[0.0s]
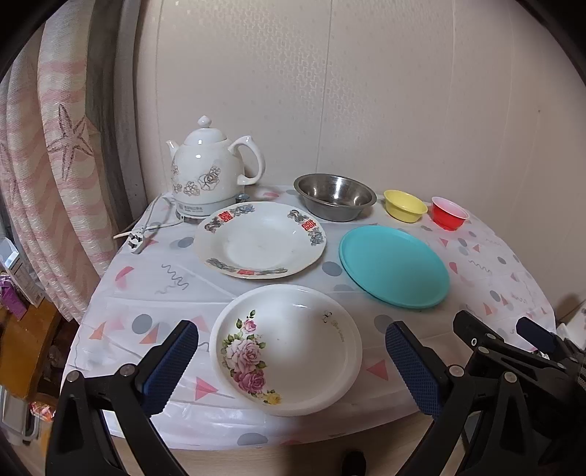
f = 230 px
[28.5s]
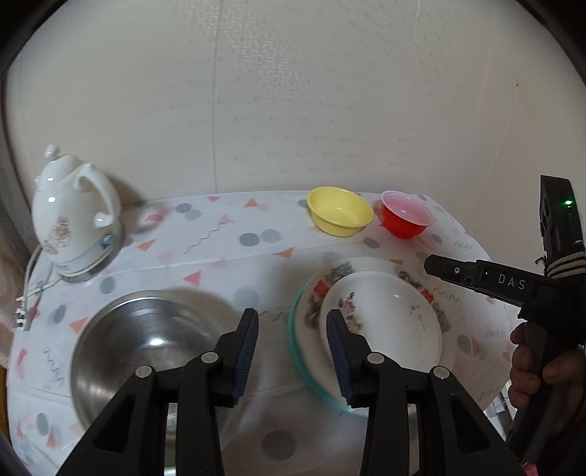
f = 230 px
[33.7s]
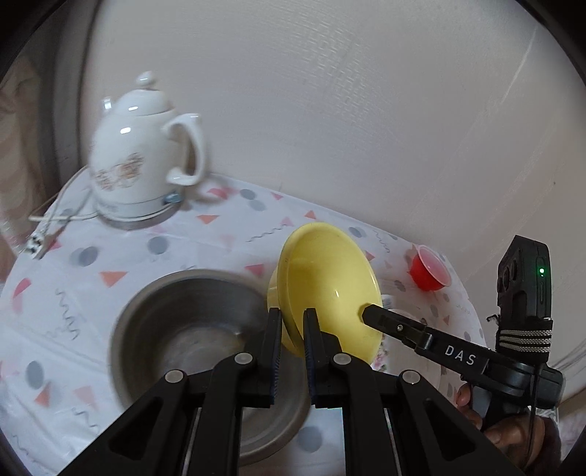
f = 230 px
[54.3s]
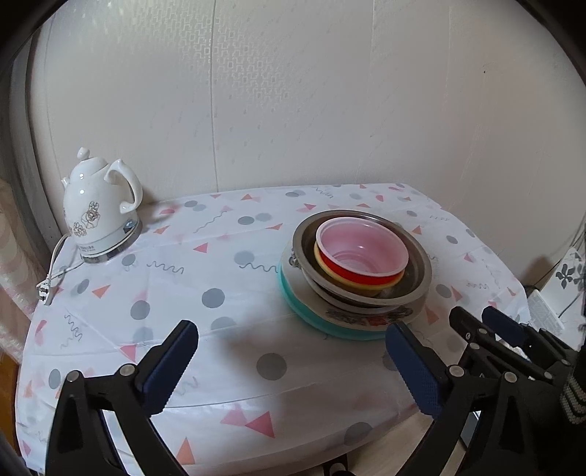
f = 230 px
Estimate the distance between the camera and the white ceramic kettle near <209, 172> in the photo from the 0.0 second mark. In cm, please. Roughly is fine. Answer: 36 centimeters.
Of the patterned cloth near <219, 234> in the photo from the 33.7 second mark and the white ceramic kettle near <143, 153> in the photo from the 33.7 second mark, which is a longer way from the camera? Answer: The patterned cloth.
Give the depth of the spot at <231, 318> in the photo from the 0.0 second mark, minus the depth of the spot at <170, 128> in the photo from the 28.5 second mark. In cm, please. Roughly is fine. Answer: -6 centimeters.
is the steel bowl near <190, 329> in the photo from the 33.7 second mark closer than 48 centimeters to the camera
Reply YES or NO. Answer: YES.
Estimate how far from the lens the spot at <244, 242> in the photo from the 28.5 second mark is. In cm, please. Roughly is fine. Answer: 33 centimeters.
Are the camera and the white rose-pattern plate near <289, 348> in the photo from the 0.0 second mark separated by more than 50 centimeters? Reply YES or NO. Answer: NO.
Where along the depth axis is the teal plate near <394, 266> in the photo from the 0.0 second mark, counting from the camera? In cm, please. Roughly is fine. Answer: 35 centimeters.
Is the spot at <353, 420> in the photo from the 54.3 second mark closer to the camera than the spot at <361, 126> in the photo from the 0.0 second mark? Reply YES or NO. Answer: YES.
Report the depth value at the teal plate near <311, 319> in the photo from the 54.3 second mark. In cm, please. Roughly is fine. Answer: 24 centimeters.
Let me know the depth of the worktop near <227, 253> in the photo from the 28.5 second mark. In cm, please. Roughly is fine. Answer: 31 centimeters.
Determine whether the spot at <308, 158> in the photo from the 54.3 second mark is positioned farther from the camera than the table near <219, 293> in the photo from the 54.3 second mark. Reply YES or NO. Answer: YES.
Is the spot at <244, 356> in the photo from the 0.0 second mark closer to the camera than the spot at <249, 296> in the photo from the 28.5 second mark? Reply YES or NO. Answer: YES.
